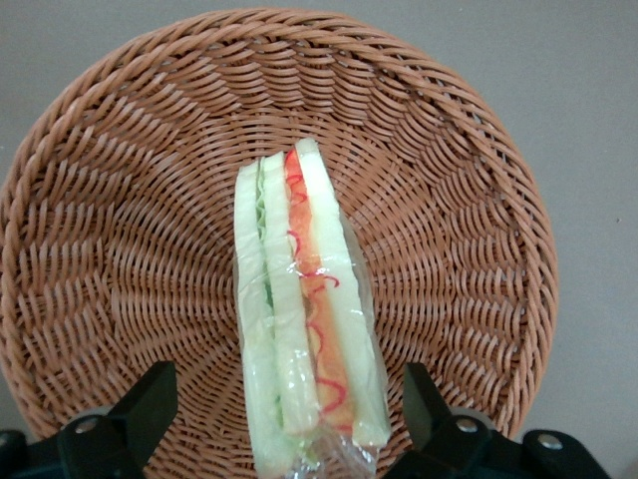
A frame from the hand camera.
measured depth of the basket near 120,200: 23.1 centimetres
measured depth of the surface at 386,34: 17.9 centimetres
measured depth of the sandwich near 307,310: 14.5 centimetres
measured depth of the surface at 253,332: 14.6 centimetres
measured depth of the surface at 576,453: 9.2 centimetres
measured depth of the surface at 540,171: 24.5 centimetres
